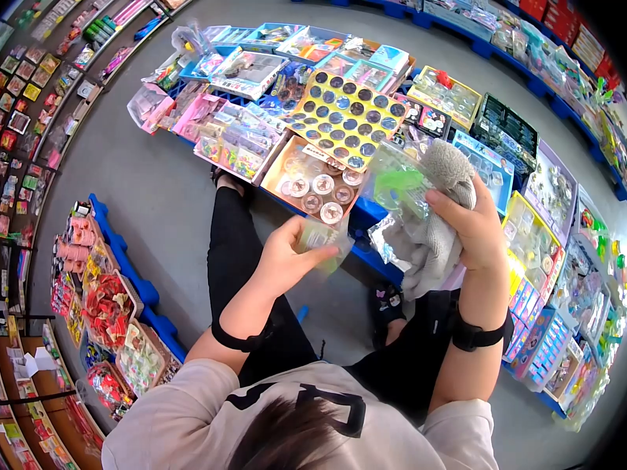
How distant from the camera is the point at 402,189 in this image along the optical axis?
243mm

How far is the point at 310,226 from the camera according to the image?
30.1 cm

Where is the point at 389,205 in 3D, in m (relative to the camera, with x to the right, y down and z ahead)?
(0.086, -0.033, 0.261)

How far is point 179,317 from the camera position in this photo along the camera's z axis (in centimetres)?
89.9

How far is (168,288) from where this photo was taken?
0.943 metres

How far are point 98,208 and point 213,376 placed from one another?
1.421 metres

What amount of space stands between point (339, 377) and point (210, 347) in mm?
218

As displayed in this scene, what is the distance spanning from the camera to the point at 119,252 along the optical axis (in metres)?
0.911

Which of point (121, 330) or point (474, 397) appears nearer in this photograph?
point (474, 397)

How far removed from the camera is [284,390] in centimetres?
22.0

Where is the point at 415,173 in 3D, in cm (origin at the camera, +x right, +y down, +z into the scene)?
(10.4, -6.2, 22.3)

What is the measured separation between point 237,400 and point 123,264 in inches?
41.93

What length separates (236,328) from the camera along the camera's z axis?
0.987ft

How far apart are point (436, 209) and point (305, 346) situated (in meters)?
0.429

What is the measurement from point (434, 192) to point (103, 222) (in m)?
1.476

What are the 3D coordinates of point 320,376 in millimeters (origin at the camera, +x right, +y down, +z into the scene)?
(17, 238, 356)

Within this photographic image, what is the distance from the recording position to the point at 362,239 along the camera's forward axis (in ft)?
2.669

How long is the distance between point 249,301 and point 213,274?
33.9 centimetres

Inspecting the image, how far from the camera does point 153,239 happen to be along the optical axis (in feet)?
3.320
